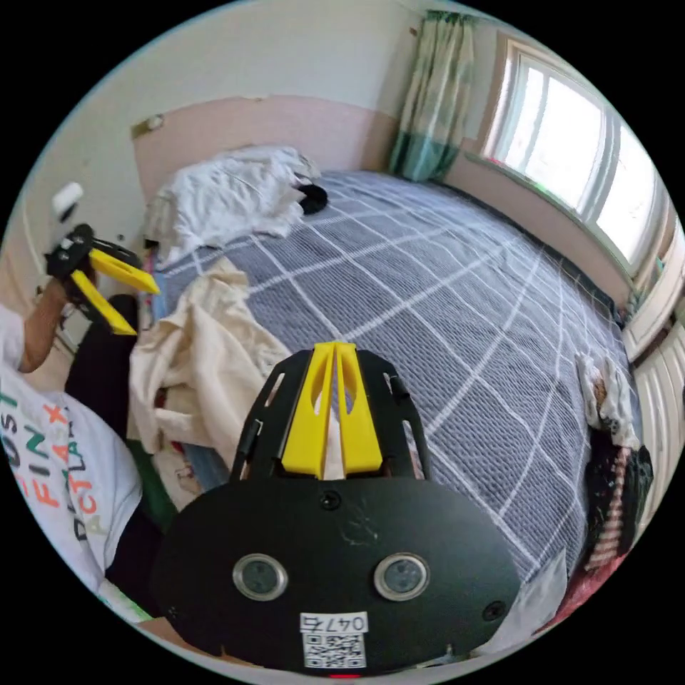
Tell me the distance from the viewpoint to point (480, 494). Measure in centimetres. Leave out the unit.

19.7

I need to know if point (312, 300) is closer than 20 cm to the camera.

No.

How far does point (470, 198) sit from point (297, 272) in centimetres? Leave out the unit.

177.9

